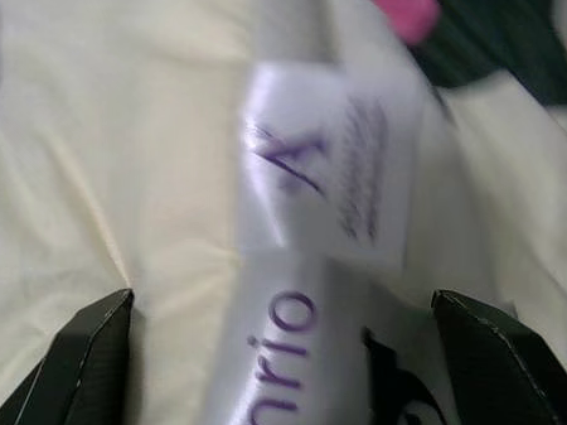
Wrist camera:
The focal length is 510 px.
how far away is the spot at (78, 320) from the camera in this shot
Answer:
Approx. 0.087 m
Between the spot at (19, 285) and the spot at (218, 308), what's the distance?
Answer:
Approx. 0.065 m
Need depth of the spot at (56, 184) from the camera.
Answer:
Approx. 0.131 m
